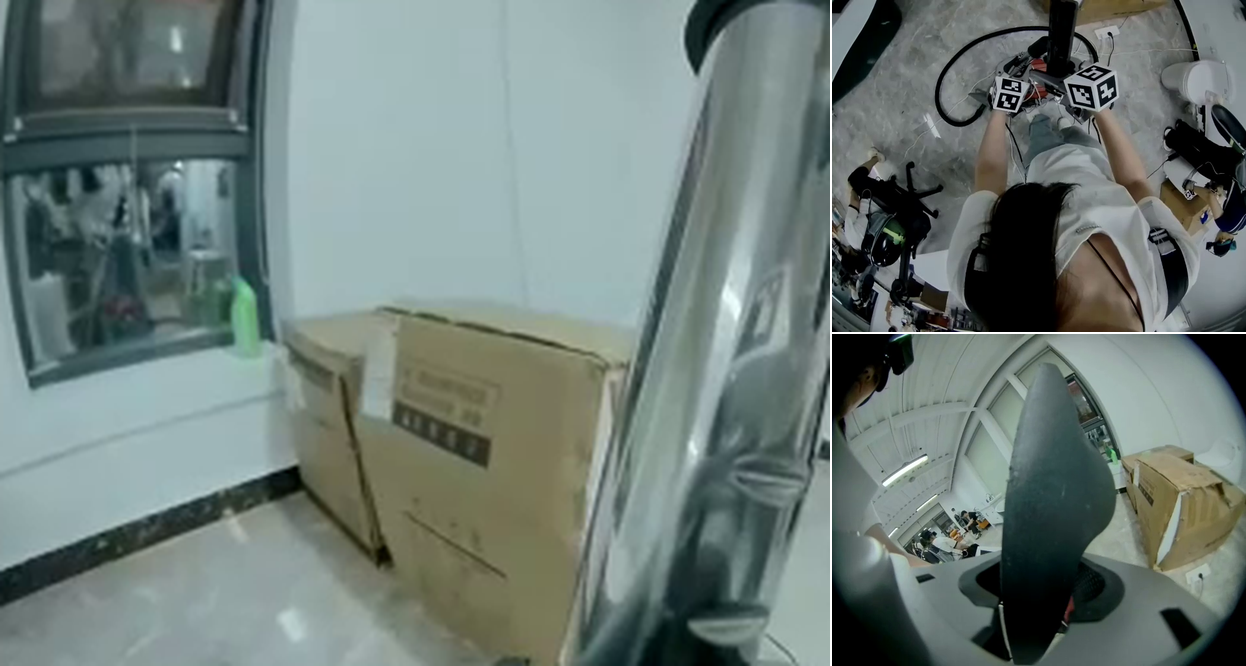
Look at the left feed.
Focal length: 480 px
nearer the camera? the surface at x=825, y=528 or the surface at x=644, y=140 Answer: surface at x=825, y=528
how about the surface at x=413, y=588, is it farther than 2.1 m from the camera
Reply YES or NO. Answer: NO
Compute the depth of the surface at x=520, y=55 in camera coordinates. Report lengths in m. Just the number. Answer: 1.69
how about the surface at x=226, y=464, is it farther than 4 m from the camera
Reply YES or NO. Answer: NO
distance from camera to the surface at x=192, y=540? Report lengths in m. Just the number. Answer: 1.34
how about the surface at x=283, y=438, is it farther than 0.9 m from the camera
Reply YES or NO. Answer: YES
